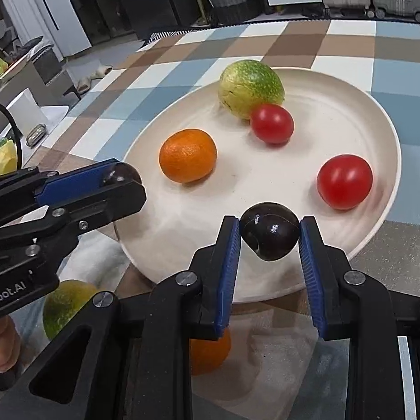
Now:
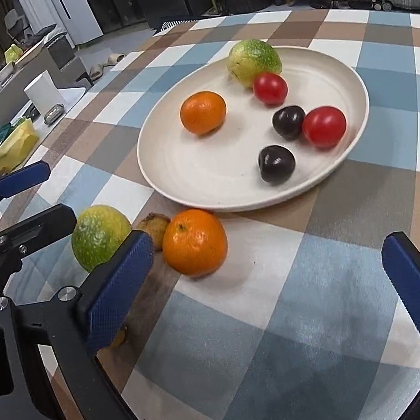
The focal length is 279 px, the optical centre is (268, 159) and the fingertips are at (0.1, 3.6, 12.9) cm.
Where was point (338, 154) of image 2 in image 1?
[363, 216]
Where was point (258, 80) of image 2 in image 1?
[257, 114]
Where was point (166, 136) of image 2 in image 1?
[145, 183]
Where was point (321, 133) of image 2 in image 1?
[343, 192]
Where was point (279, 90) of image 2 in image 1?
[283, 127]
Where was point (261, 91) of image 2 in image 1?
[261, 128]
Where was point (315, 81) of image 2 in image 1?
[325, 111]
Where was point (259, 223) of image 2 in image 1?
[266, 307]
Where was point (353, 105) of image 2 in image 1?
[375, 146]
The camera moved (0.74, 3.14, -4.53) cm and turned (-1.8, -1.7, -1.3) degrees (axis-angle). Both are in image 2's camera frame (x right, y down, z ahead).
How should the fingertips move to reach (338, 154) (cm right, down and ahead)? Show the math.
In image 1: (363, 216)
Lens distortion: small
With the camera's turn undone = (363, 216) rotated by (1.8, 1.7, 1.3) degrees = (370, 210)
Shift in y = 210 − 154 = 56 px
Pixels from centre = 210 − 159 = 51 px
Depth = (focal length × move down − pixels from centre × move ahead) ÷ shift = (279 × 3.14 − 51 × (-4.53)) ÷ 56 = (876.06 − (-231.03)) ÷ 56 = 1107.09 ÷ 56 = 19.8 cm
Right of the camera = (x − centre x) × depth ÷ focal length = (338 − 268) × 19.8 ÷ 279 = 5.0 cm
Down from the camera = (y − centre y) × depth ÷ focal length = (154 − 159) × 19.8 ÷ 279 = -0.4 cm
Offset = (right, down, depth) − fingertips = (5.0, -0.4, 19.8) − (0.1, 3.6, 12.9) = (4.9, -4.0, 6.9) cm
Is that point where the fingertips would close? no
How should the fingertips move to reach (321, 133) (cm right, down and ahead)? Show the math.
In image 1: (343, 192)
Lens distortion: small
With the camera's turn undone = (343, 192) rotated by (1.8, 1.7, 1.3) degrees = (351, 185)
Shift in y = 185 − 133 = 52 px
Pixels from centre = 185 − 159 = 26 px
Depth = (focal length × move down − pixels from centre × move ahead) ÷ shift = (279 × 3.14 − 26 × (-4.53)) ÷ 52 = (876.06 − (-117.78)) ÷ 52 = 993.84 ÷ 52 = 19.1 cm
Right of the camera = (x − centre x) × depth ÷ focal length = (321 − 268) × 19.1 ÷ 279 = 3.6 cm
Down from the camera = (y − centre y) × depth ÷ focal length = (133 − 159) × 19.1 ÷ 279 = -1.8 cm
Offset = (right, down, depth) − fingertips = (3.6, -1.8, 19.1) − (0.1, 3.6, 12.9) = (3.5, -5.4, 6.2) cm
Is that point where the fingertips would close? no
